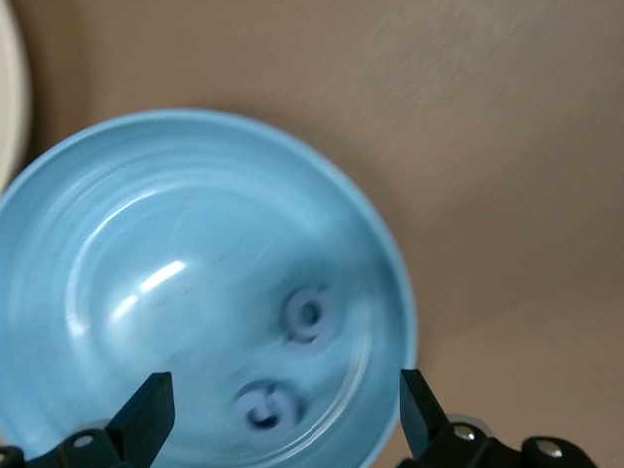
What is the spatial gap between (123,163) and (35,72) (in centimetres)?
6.5

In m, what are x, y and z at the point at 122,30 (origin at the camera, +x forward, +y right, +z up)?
(0.178, -0.088, 0.094)

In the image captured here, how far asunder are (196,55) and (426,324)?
17.0 cm

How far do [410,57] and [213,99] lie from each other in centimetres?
9.3

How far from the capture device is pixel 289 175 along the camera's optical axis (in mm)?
170

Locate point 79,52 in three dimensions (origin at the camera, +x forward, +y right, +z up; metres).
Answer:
(0.180, -0.109, 0.085)

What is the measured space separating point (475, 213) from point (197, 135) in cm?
13.2

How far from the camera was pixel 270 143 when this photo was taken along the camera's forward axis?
0.16 metres

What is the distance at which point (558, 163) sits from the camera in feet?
0.59

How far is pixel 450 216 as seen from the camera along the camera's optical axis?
0.604 feet

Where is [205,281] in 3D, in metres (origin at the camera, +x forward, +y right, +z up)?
(0.190, -0.053, -0.024)

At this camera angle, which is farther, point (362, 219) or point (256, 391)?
point (256, 391)

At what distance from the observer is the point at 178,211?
0.18m

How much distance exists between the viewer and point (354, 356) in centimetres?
18.5

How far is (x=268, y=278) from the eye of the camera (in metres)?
0.19

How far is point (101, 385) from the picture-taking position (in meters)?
0.20

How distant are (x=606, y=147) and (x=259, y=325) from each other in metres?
0.18

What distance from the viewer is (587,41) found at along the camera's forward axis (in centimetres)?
17.1

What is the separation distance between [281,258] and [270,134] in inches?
2.37

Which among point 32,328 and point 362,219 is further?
point 32,328
